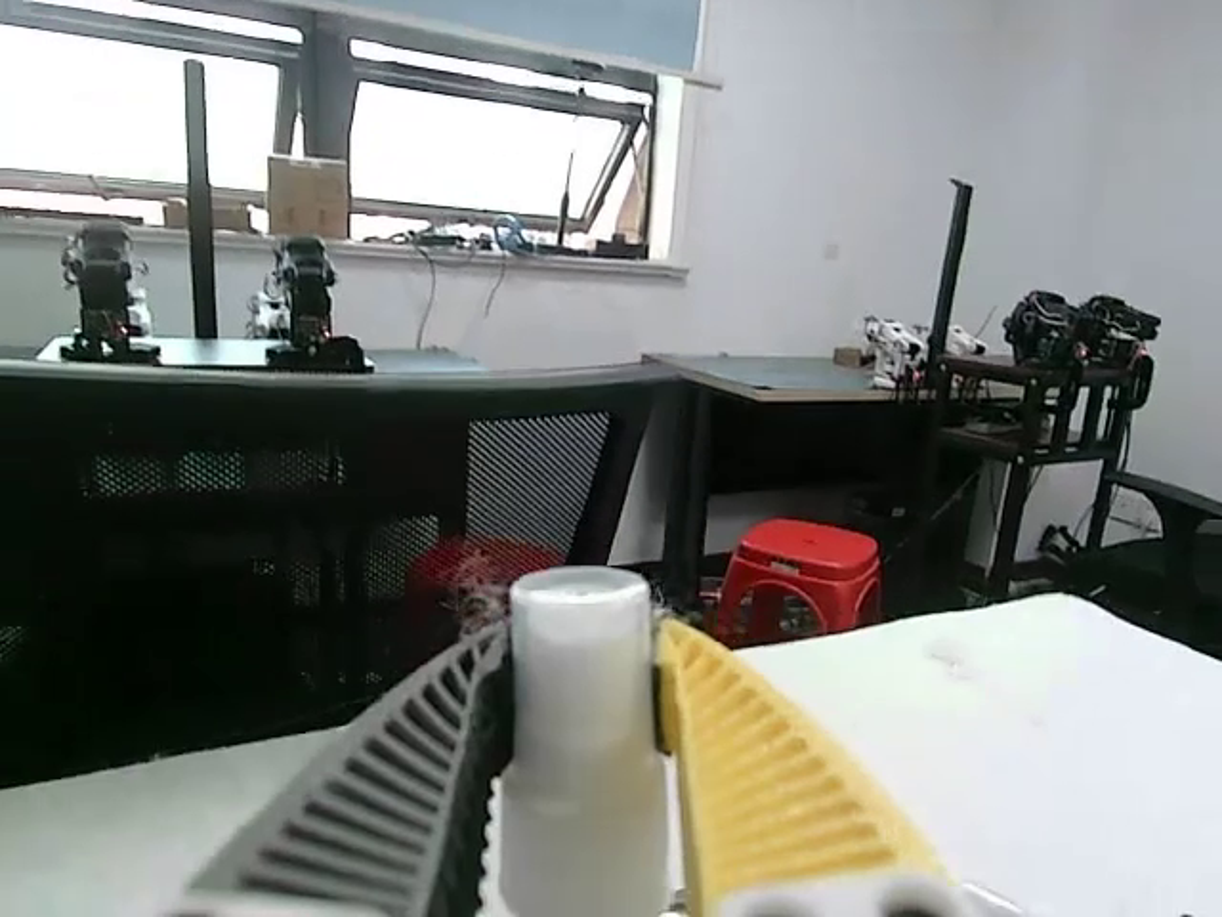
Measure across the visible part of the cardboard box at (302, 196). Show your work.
Physical size ≈ 17.0 cm
Edge pixels: (268, 196), (348, 196)
Size in pixels = 348 - 268 = 80 px
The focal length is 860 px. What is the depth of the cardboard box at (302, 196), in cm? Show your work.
Depth = focal length · physical size / size in pixels = 860 · 17.0 / 80 = 182.8 cm
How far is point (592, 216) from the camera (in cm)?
225.5
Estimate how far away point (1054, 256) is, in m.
2.572
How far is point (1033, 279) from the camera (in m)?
2.622
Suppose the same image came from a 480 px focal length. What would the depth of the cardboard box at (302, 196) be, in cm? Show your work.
Depth = focal length · physical size / size in pixels = 480 · 17.0 / 80 = 102.0 cm
